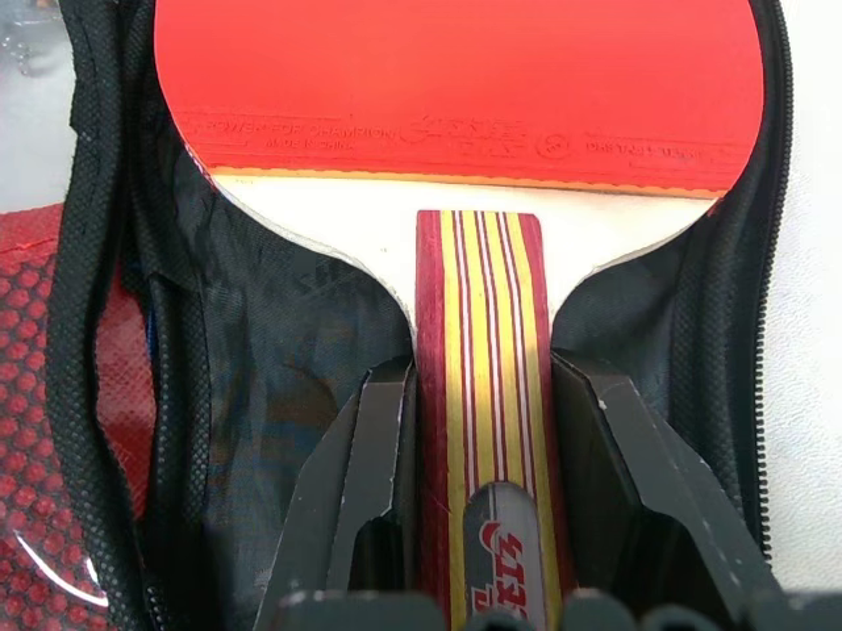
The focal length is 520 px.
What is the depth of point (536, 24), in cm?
11.5
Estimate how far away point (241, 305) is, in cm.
11.7
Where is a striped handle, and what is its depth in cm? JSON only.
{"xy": [495, 552], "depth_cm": 7.8}
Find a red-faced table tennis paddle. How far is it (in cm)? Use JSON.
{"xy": [487, 151], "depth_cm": 10.8}
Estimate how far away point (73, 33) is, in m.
0.127
